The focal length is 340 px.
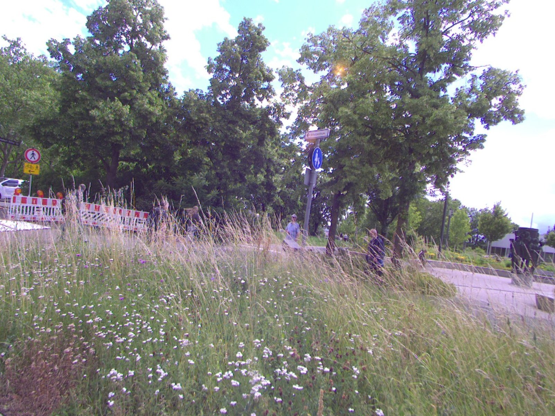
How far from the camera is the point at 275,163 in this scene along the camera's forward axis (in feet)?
63.6

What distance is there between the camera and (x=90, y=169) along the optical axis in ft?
72.3

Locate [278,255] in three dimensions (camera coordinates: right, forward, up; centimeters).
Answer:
(1, 549, -74)

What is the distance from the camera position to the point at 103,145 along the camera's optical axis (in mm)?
15923

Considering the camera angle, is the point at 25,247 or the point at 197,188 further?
the point at 197,188

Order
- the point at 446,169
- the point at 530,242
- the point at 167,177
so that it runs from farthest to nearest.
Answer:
the point at 530,242 → the point at 167,177 → the point at 446,169

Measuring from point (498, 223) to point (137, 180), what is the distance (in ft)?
100

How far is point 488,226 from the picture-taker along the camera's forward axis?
32929 mm

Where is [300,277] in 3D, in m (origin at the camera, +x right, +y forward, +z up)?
(0.39, 5.79, -1.13)

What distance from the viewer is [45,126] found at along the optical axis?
1532 centimetres

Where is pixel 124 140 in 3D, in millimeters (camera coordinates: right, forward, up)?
(-6907, 15189, 2908)

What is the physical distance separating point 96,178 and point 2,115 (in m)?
18.6

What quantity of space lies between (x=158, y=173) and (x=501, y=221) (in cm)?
2966

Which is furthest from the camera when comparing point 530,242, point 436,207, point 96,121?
point 436,207

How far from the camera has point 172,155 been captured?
17.4 meters

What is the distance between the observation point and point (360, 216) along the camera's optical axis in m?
18.1

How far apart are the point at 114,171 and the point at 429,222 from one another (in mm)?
70701

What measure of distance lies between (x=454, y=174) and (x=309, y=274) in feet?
33.4

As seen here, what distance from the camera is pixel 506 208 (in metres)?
32.3

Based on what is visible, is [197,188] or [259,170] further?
[259,170]

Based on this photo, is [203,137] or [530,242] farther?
[530,242]

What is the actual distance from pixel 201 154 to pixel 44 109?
7404 mm

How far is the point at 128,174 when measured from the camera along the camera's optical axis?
18.8m
